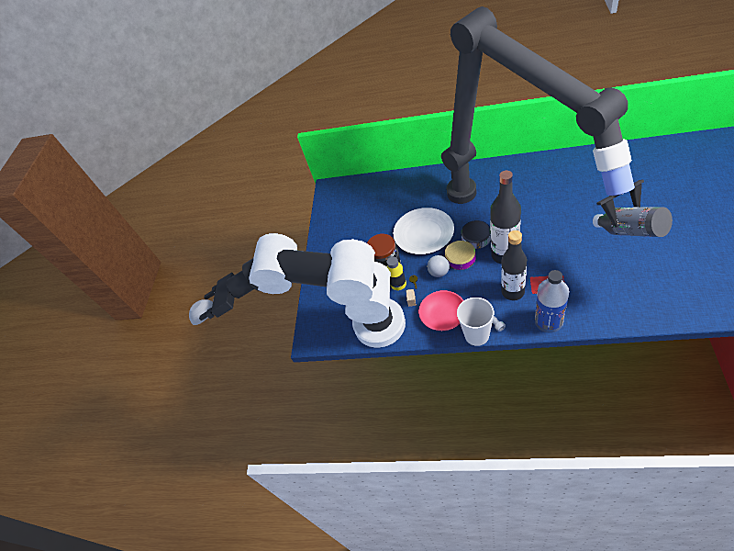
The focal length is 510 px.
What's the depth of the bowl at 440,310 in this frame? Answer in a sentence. Seen from the camera, the bowl at 440,310 lies at a depth of 4.5 feet.
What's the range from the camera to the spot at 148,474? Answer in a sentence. The range from the camera to the spot at 148,474 is 7.4 feet.
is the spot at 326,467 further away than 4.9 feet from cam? No
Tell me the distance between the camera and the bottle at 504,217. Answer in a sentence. The picture puts the bottle at 504,217 at a depth of 4.2 feet.
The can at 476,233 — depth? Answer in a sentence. Measured from the camera, the can at 476,233 is 4.8 feet away.
